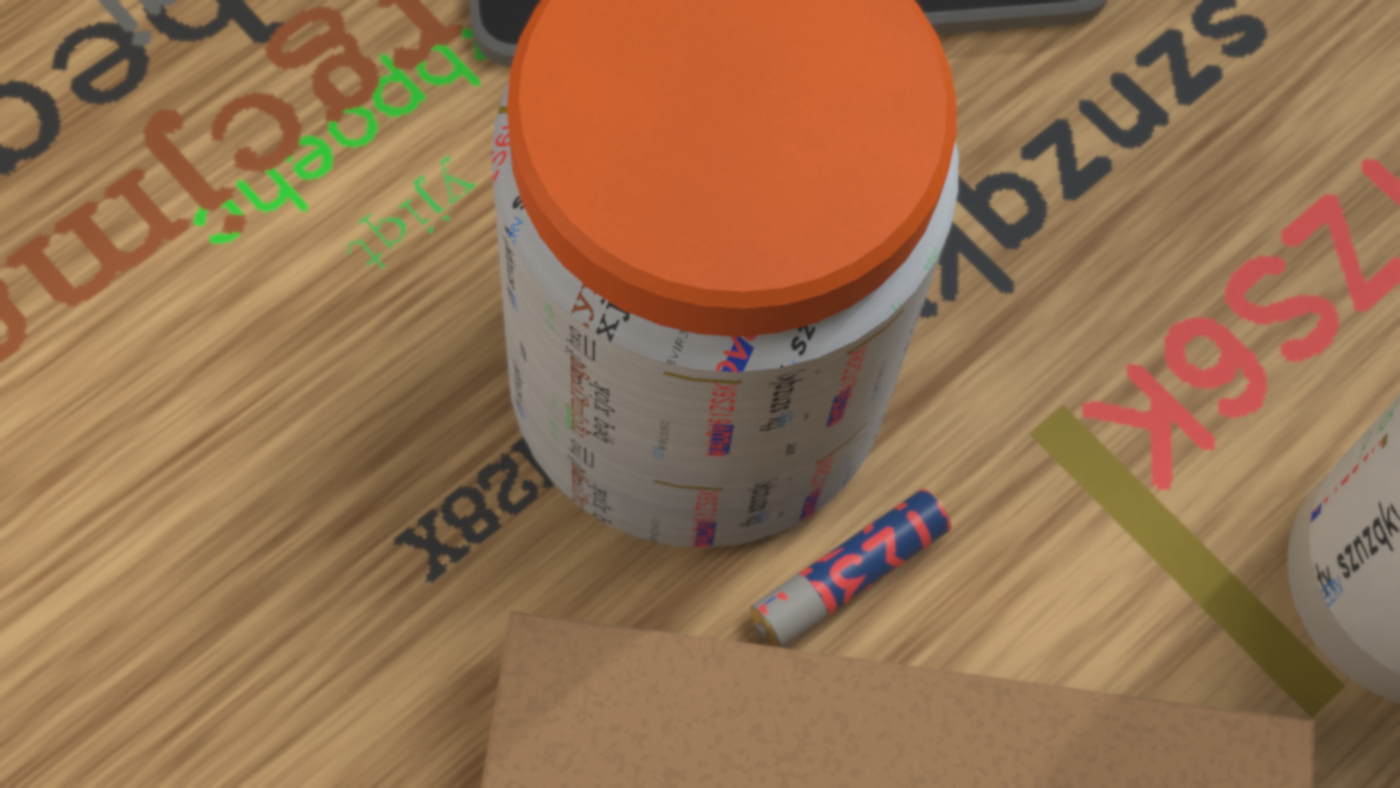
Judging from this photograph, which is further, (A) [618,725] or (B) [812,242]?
(A) [618,725]

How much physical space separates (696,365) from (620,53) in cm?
5.2

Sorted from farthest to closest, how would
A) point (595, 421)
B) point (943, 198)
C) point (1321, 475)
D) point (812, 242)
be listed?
1. point (1321, 475)
2. point (595, 421)
3. point (943, 198)
4. point (812, 242)

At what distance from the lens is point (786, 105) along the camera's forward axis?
1.148ft

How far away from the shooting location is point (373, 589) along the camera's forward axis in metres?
0.437

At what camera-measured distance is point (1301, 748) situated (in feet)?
1.322

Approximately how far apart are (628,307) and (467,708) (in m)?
0.117

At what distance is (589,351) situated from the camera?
364mm

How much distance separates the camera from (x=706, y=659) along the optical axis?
0.404 m

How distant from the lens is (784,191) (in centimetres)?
34.4

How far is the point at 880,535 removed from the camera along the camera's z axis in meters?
0.436

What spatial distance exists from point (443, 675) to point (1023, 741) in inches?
4.54

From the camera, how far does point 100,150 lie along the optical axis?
47.2 cm

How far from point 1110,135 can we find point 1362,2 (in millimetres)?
72

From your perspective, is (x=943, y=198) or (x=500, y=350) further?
(x=500, y=350)

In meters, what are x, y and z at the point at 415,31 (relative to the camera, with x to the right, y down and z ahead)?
(-0.064, -0.081, 0.487)

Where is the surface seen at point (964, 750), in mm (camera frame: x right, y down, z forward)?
(49, 66, 399)

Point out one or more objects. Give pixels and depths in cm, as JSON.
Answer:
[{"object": "battery", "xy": [850, 568], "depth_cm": 43.3}]
